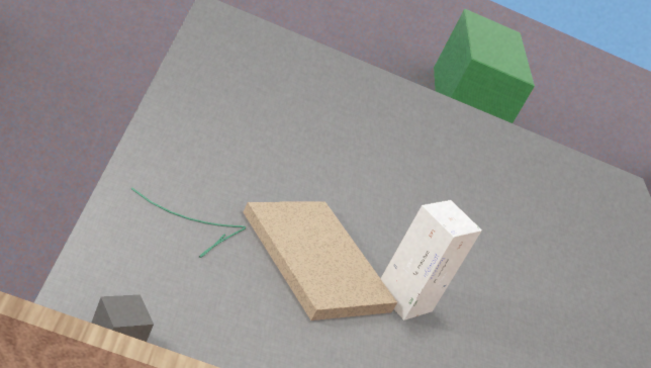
**Nearer to camera: pixel (506, 245), or pixel (309, 291)? Answer in a sentence.**
Pixel (309, 291) is in front.

**Am I right that the box located at (429, 258) is closer to the camera than pixel (38, 315), or not? Write 1 for yes and 0 for no.**
0

**Give me the depth of pixel (238, 154). [feet] Answer in a sentence.**
The depth is 5.4 feet.

**Compare the depth of pixel (223, 81) and pixel (302, 213); which is closer to the camera? Answer in a sentence.**
Pixel (302, 213) is closer.

**So how far away from us is pixel (565, 226) in this picture, in feet? Tell me briefly.**
About 6.3 feet.

